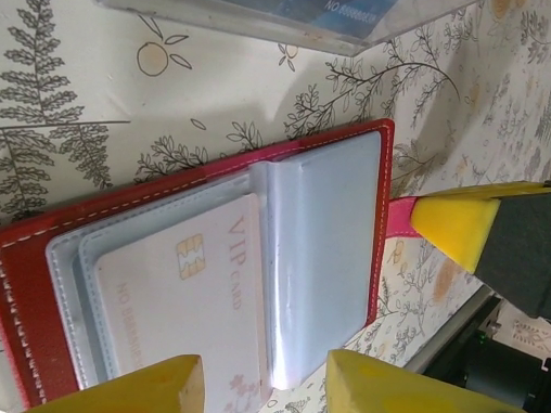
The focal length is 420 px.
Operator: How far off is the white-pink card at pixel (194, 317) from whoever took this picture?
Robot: 12.1 cm
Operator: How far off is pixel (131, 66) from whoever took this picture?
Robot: 9.8 cm
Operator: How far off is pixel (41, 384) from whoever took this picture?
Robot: 9.4 cm
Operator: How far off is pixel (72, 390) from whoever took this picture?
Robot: 9.9 cm
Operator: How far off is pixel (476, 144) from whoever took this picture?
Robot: 30.6 cm
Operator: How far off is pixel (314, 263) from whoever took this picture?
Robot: 15.7 cm
